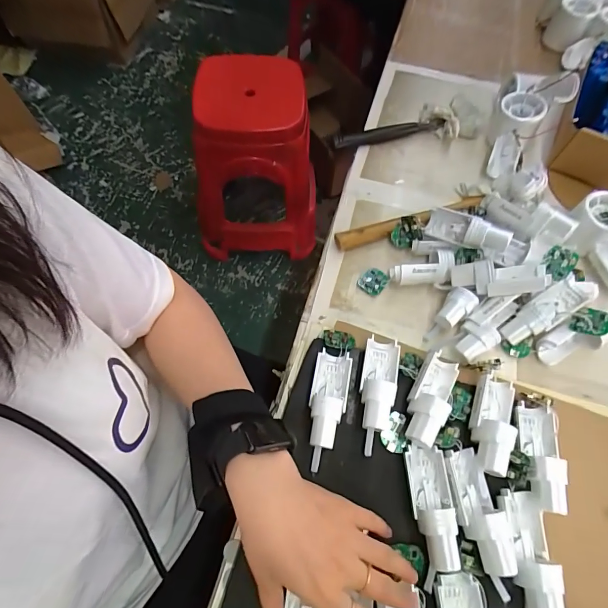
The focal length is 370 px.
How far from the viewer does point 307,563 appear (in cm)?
25.8

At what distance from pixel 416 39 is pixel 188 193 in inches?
38.68

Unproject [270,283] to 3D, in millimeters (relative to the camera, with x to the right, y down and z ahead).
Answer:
(-111, -68, 1237)

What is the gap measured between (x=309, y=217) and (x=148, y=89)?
104.7 centimetres

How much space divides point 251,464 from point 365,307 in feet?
0.730

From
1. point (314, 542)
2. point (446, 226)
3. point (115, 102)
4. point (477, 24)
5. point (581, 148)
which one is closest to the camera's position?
point (314, 542)

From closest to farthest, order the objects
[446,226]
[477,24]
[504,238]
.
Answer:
[504,238]
[446,226]
[477,24]

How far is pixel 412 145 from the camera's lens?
1.773ft

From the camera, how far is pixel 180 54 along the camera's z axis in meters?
1.685

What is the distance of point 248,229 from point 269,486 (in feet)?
3.071

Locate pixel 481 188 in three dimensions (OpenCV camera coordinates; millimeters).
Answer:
(223, -145, 468)

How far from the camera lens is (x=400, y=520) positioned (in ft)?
1.067

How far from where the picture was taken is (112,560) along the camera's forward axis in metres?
0.260

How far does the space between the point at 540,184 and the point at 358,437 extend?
36.3 centimetres

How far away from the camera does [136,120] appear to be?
1483 mm

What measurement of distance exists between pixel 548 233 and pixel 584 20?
0.449 metres

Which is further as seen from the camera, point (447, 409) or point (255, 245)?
point (255, 245)

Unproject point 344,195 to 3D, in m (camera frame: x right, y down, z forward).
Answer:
(0.054, -0.146, 0.500)

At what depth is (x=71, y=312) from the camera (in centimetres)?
20.7

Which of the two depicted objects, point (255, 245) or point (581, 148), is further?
point (255, 245)

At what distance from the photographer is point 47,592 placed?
21.8 cm

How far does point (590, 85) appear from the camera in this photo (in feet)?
1.692
